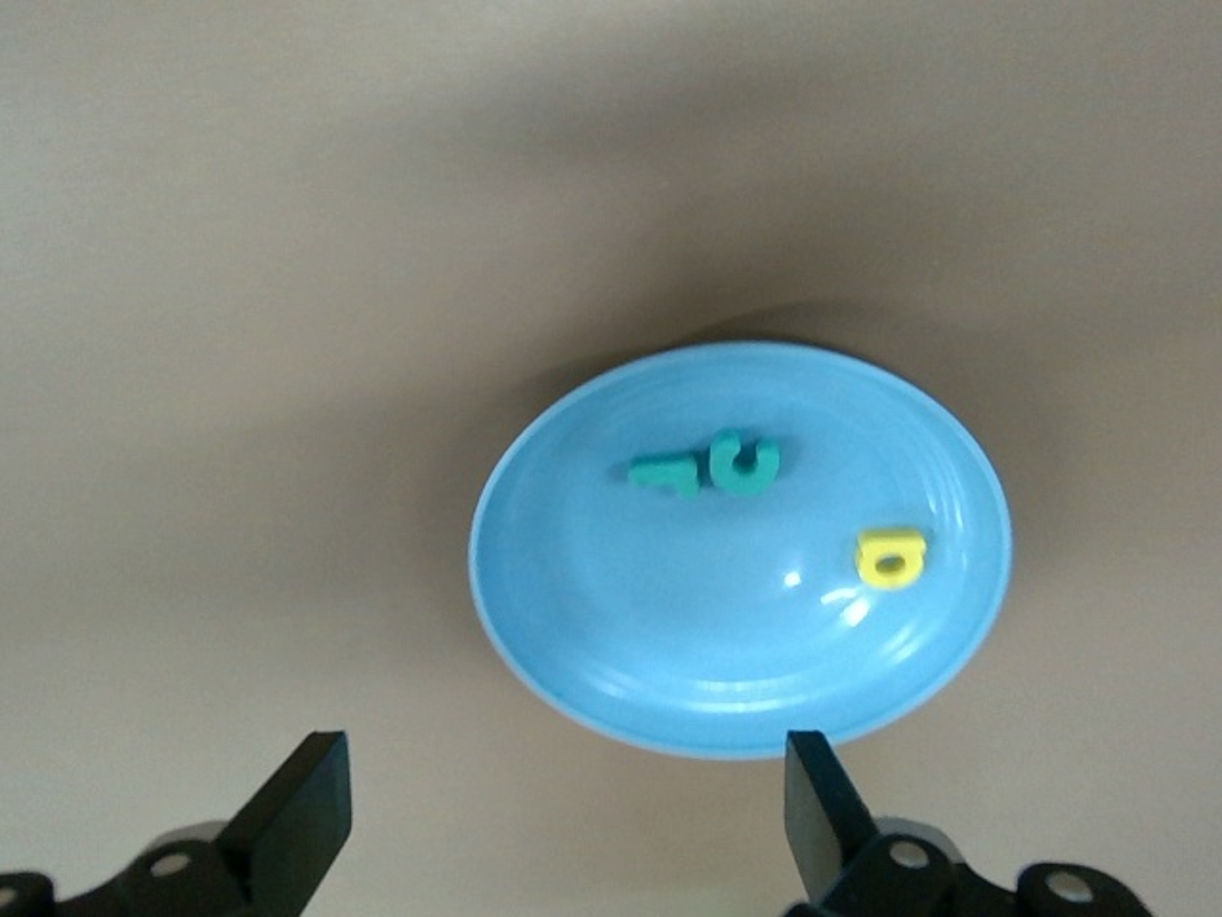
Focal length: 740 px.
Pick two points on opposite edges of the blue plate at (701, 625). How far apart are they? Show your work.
True size ~ 19.5 cm
Opposite edges: (470, 550), (1011, 550)
Size in pixels = 1011 - 470 = 541 px
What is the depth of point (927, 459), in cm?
25.8
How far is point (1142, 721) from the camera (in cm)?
33.7
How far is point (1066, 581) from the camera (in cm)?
29.7
